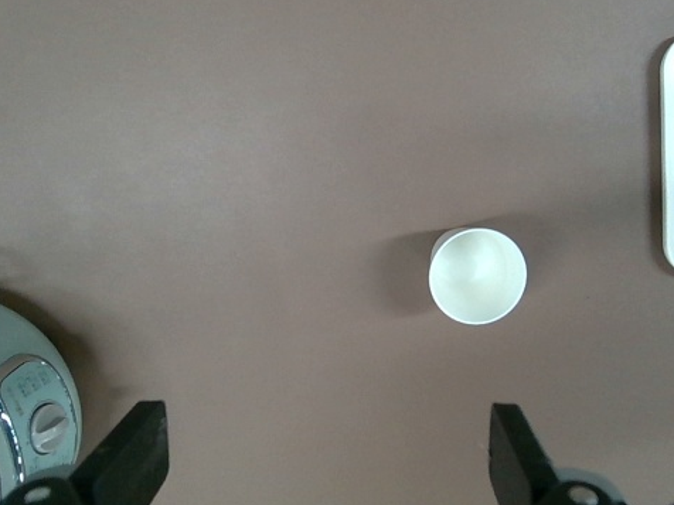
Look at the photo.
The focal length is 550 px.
### How much distance separates the camera from the chrome knob at <50, 429>? Measure in cm.
47.7 centimeters

### What distance separates pixel <350, 24> from the camera? Measure in cm.
48.0 centimeters

### Where along the depth axis is pixel <492, 50>, counting from the camera? Measure in cm.
47.5 centimeters

### I need to know: is pixel <159, 333> over 20 centimeters from the camera?
Yes

